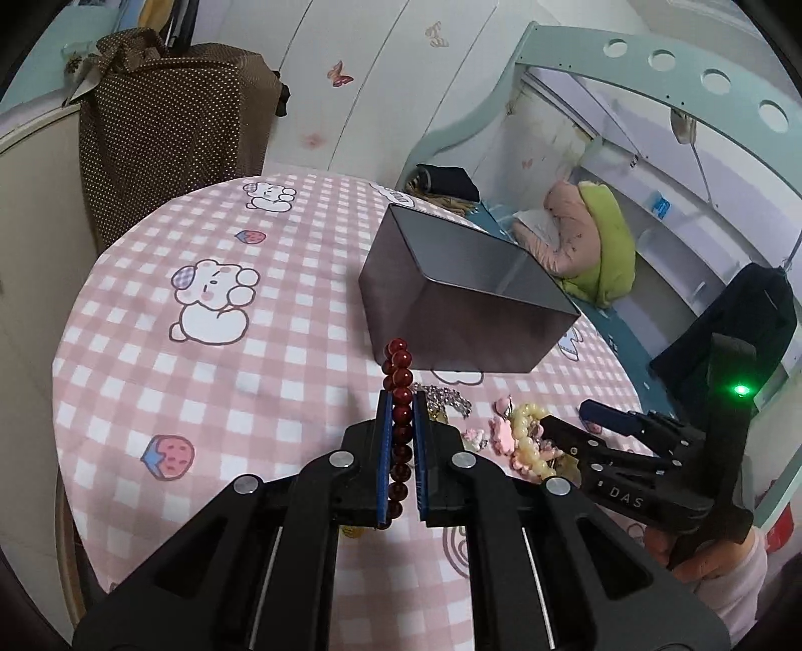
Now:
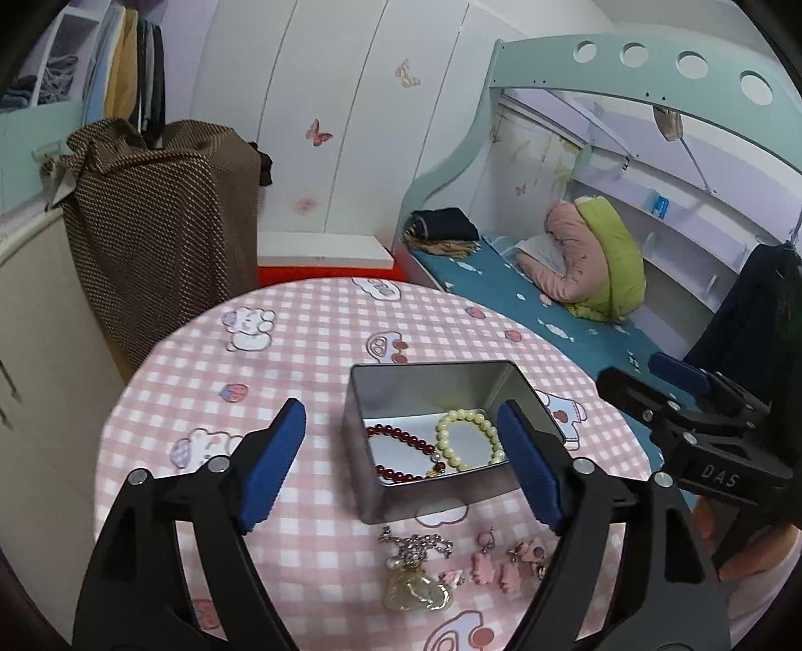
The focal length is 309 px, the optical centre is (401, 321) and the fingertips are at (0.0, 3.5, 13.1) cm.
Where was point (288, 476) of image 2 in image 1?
[301, 307]
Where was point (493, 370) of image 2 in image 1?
[510, 252]
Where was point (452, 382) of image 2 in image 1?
[472, 250]
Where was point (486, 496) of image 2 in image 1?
[499, 369]
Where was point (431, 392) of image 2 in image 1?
[455, 253]
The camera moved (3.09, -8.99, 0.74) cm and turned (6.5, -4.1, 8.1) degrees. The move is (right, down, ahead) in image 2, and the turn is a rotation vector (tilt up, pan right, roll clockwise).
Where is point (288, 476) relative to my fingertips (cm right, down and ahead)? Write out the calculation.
Match in image 1: (301, 307)
Lens distortion: too large to triangulate
Estimated depth ≈ 19.2 cm
Right of the camera ≈ -8.2 cm
Down from the camera ≈ 11.2 cm
From the fingertips = (right, down, depth) - fingertips = (-8.2, 11.2, 19.2) - (0.0, 3.5, 13.1) = (-8.2, 7.7, 6.1) cm
Between the fingers? no
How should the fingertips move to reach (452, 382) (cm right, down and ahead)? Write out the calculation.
Match in image 1: (472, 250)
Lens distortion: small
Corrected for the turn = (472, 250) rotated by (-6.5, 4.1, -8.1) degrees = (486, 274)
Parallax in y = 274 - 382 = -108 px
Pixels from centre = 274 - 321 = -47 px
Depth = (focal length · move down - pixels from centre · move ahead) / parallax = (309 · (-8.99) - (-47) · 0.74) / (-108) = (-2777.91 - (-34.78)) / (-108) = -2743.13 / (-108) = 25.4 cm
Right of the camera ≈ 4.3 cm
Down from the camera ≈ 5.2 cm
From the fingertips = (right, down, depth) - fingertips = (4.3, 5.2, 25.4) - (0.0, 3.5, 13.1) = (4.3, 1.7, 12.3) cm
Between the fingers? no
